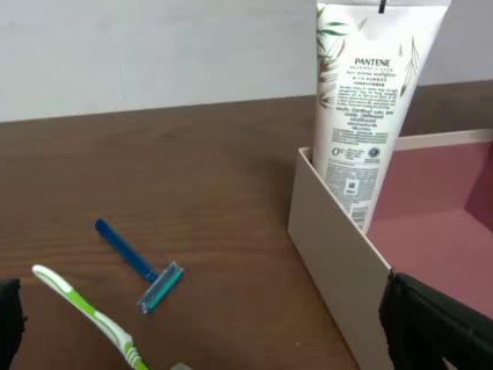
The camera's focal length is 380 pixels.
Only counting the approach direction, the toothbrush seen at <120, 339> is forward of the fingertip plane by 107 millimetres.
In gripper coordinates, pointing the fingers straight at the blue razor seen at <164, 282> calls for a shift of 25 millimetres left and 148 millimetres down.
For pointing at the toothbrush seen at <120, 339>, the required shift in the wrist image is down.
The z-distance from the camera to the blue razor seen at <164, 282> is 302 millimetres.
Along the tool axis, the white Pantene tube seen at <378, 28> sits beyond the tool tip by 169 millimetres.
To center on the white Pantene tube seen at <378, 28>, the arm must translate right.
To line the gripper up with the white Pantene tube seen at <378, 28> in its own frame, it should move 111 millimetres right and 45 millimetres up.
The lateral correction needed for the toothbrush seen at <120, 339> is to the left.
